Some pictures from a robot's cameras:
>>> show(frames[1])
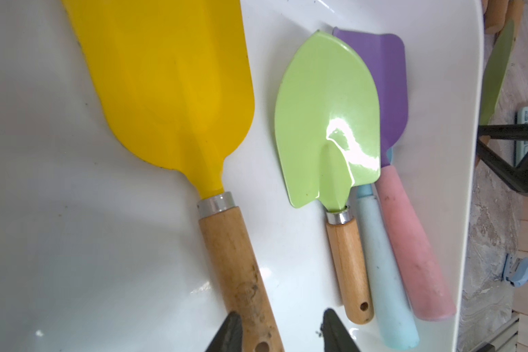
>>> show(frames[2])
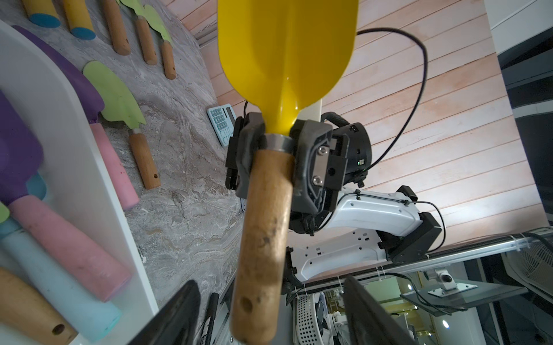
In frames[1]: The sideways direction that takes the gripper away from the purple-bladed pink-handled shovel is left.
